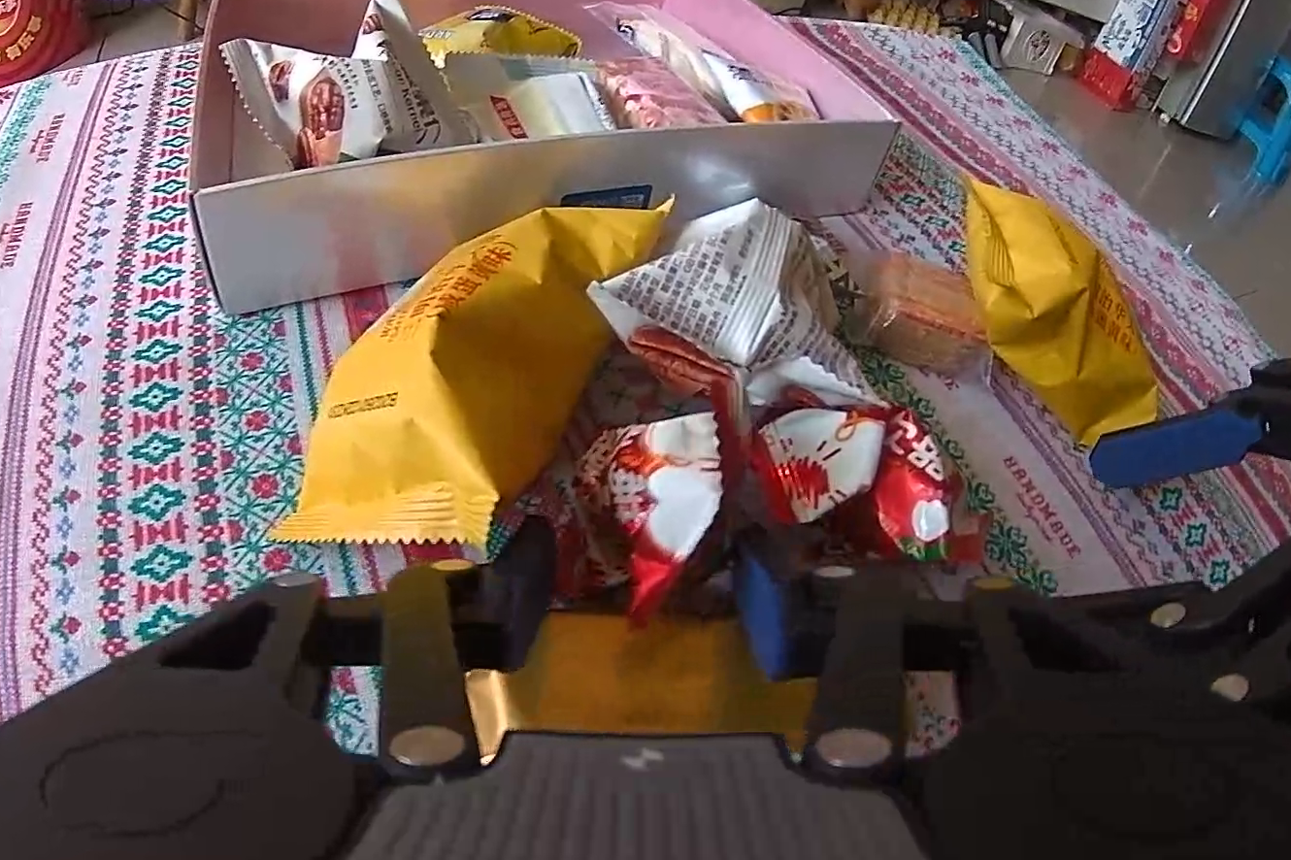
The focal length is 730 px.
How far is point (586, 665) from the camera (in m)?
0.129
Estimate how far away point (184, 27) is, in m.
0.906
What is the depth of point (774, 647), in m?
0.101
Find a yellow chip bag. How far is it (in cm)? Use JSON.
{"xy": [446, 409], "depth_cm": 13.0}
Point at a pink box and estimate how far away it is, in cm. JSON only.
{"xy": [279, 233], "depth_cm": 18.2}
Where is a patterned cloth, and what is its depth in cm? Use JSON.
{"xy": [95, 444], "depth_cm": 15.6}
